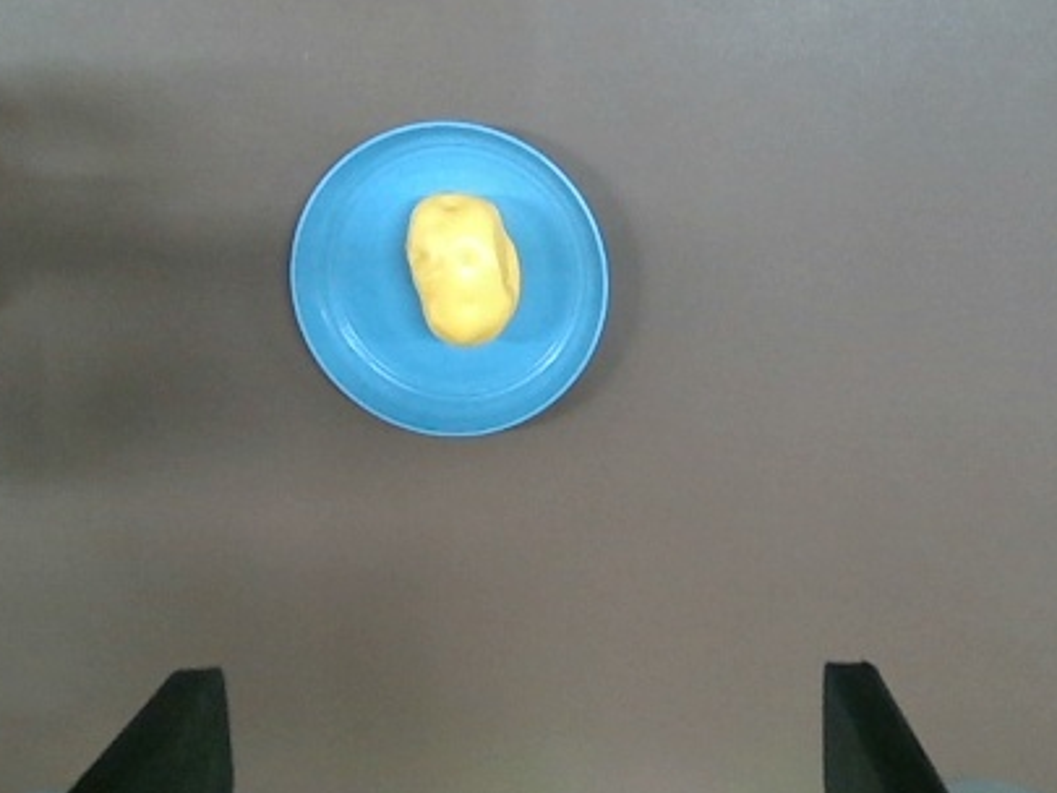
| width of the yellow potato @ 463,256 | 2.4 in |
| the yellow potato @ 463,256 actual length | 3.6 in |
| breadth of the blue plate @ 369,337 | 7.8 in |
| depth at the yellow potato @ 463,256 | 23.2 in |
